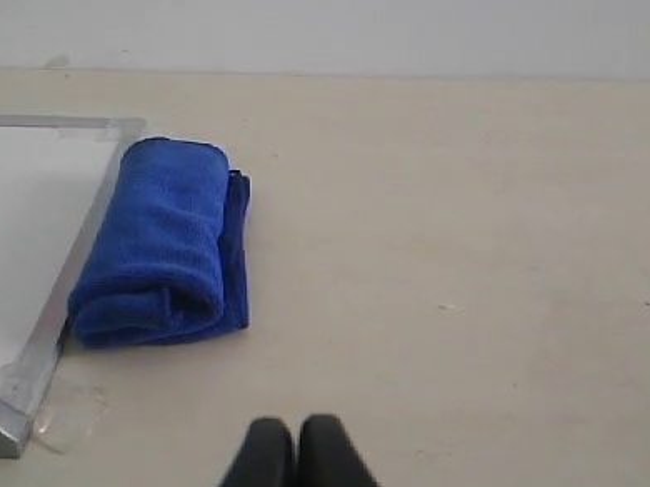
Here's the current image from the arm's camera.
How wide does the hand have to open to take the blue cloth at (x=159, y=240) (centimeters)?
7.8 cm
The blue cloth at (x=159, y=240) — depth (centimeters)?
40.5 cm
